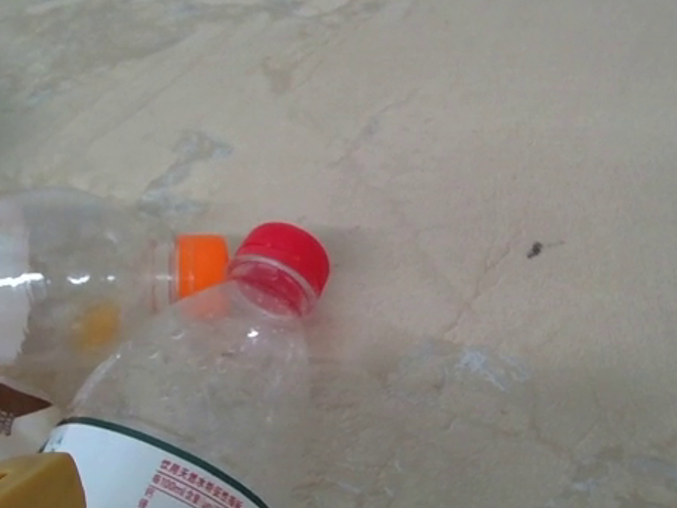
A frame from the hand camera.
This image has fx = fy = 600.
Question: A vertical partition drawn in the image halfway between the orange-capped bottle at (61, 272) and the red-capped bottle at (192, 440) splits the picture in two. Which part holds the orange-capped bottle at (61, 272): left or right?
Answer: Left

Question: If a robot misplaced the orange-capped bottle at (61, 272) onto the red-capped bottle at (192, 440)'s location, which direction in the image fixes it, right or left?
Answer: Left

